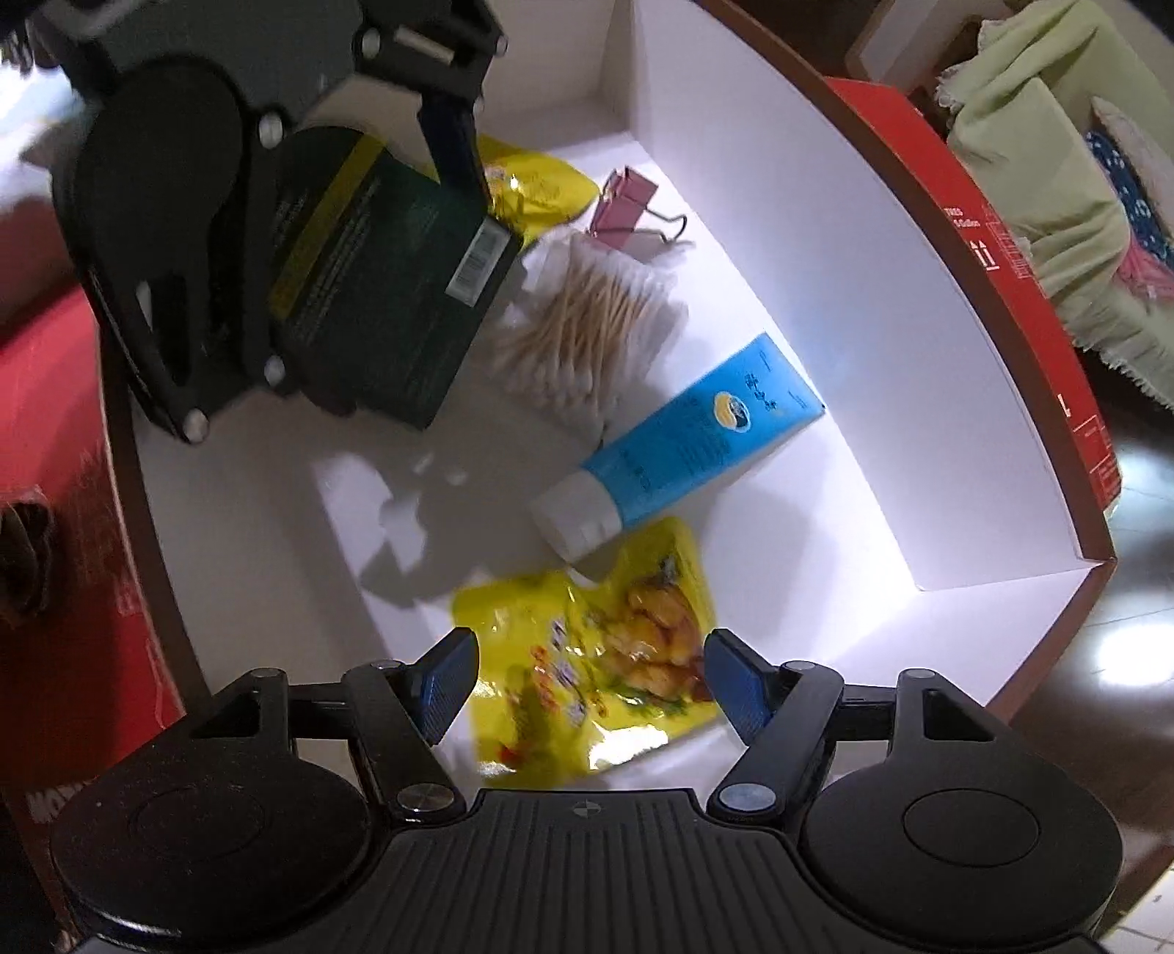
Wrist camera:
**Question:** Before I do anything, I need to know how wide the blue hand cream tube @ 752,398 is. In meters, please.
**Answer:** 0.03 m

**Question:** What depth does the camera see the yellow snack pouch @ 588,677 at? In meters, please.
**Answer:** 0.18 m

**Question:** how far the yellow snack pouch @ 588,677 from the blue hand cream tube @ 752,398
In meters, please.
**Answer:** 0.13 m

